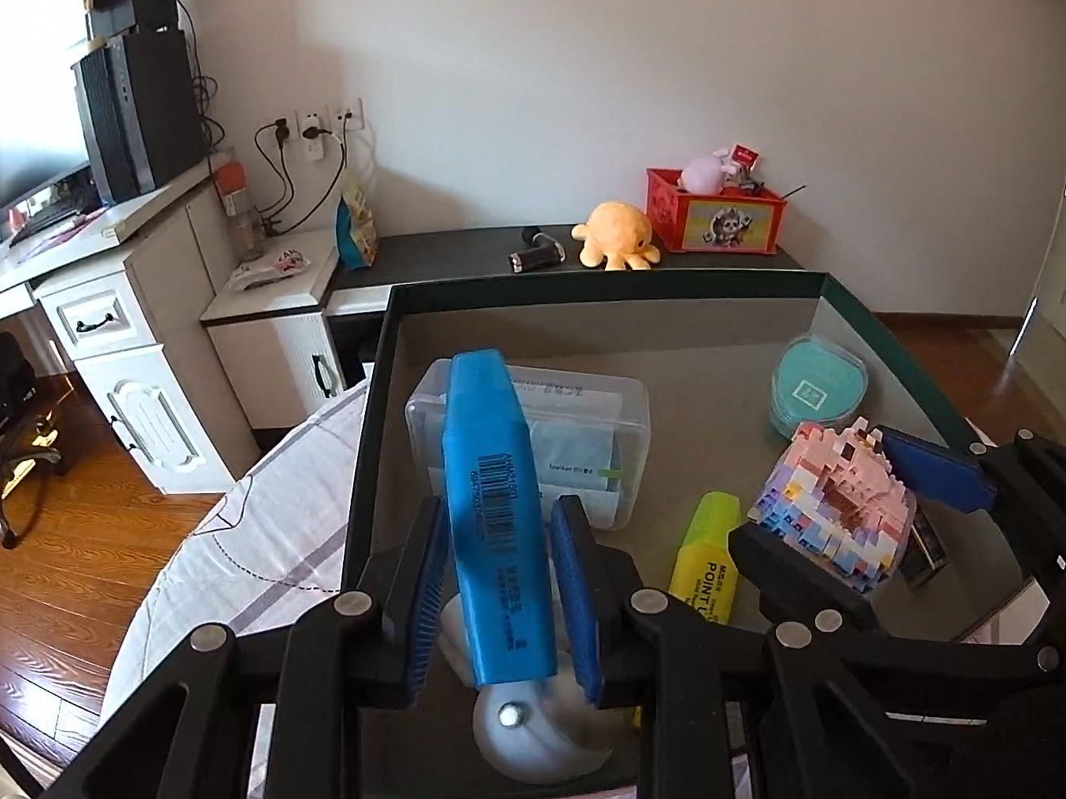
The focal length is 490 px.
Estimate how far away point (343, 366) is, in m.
1.054
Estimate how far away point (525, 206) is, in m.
1.217
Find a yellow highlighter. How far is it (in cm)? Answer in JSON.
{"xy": [704, 576], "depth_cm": 14.4}
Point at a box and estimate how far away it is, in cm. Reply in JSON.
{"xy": [731, 222], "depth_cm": 105.7}
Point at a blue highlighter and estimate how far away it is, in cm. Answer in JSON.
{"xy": [490, 470], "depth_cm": 11.4}
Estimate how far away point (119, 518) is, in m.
1.012
